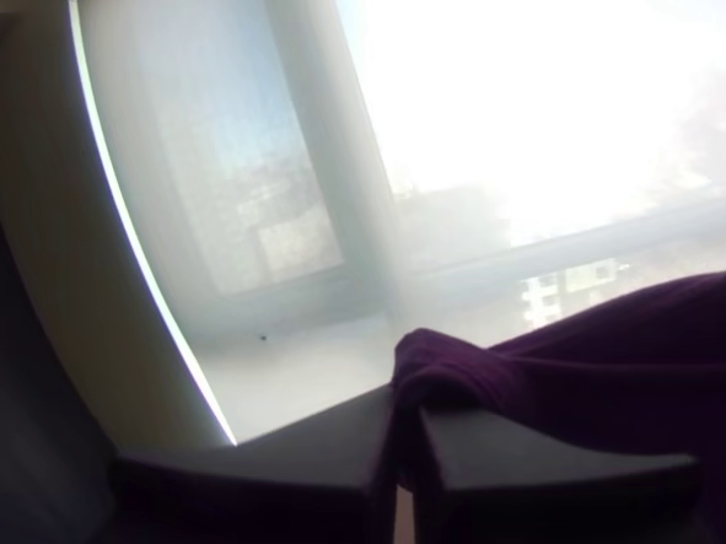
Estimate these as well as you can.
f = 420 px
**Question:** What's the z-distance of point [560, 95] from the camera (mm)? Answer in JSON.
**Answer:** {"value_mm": 729}

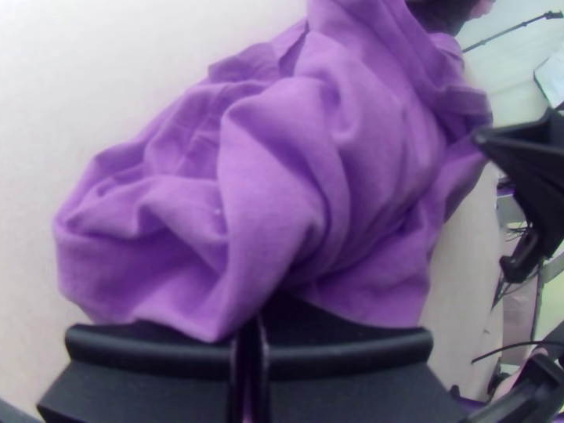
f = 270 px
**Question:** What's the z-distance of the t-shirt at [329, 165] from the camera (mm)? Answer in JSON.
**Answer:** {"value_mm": 77}

